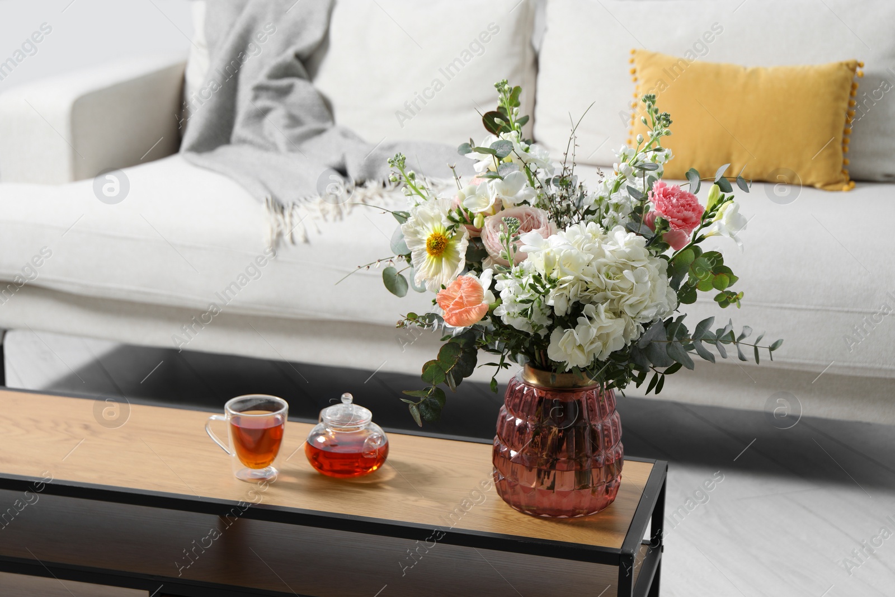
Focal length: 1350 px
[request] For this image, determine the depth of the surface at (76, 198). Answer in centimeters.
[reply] approximately 274.1 cm
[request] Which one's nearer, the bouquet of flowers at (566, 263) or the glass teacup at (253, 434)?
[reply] the bouquet of flowers
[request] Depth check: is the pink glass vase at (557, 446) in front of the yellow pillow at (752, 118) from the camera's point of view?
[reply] yes
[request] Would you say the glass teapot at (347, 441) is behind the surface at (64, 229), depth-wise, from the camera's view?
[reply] no
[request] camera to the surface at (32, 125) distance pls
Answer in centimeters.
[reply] approximately 295.9 cm
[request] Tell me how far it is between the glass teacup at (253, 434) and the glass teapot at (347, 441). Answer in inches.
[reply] approximately 5.1 in
